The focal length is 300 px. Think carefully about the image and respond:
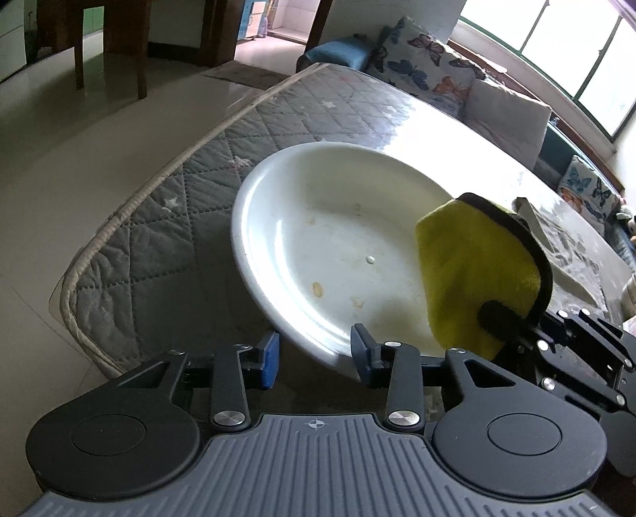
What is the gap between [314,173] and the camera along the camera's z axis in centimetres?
25.4

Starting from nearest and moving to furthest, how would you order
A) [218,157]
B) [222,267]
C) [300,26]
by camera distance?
[222,267] < [218,157] < [300,26]

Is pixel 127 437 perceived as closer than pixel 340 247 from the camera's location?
Yes

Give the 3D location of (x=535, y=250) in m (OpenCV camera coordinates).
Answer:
(0.134, -0.007, 0.147)

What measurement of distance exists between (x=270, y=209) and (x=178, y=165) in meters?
0.12

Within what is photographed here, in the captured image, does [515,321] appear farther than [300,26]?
No

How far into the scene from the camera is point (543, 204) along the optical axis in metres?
0.48

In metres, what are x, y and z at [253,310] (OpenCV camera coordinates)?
(-0.043, 0.033, 0.195)

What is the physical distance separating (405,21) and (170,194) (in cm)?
171.7

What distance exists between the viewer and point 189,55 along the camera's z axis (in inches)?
71.09

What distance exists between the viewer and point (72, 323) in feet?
0.48

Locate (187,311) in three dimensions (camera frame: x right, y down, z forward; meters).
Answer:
(-0.086, 0.033, 0.181)

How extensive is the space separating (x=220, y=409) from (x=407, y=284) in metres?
0.20

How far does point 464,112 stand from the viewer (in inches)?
57.09

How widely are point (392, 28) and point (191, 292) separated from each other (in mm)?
1840

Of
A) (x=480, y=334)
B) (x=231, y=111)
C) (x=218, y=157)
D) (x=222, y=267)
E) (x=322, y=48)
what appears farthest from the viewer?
(x=231, y=111)

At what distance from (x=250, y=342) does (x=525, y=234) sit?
189 mm

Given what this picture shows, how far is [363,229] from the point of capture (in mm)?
261

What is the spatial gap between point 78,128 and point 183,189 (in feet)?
5.57

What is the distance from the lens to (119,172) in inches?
41.69

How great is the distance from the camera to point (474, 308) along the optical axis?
168 mm

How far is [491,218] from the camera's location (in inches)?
6.73

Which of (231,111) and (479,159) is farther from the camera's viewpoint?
(231,111)
